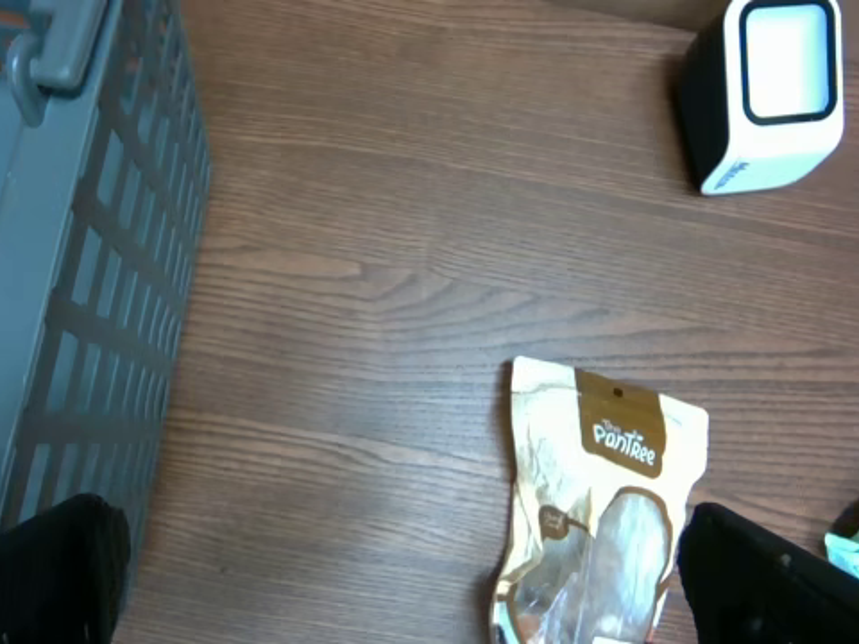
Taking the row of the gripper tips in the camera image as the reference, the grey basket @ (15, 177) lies above it.
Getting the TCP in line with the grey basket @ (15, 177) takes 10.5 cm to the left and 3.9 cm up.
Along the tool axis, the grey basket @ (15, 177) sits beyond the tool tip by 8.9 cm.
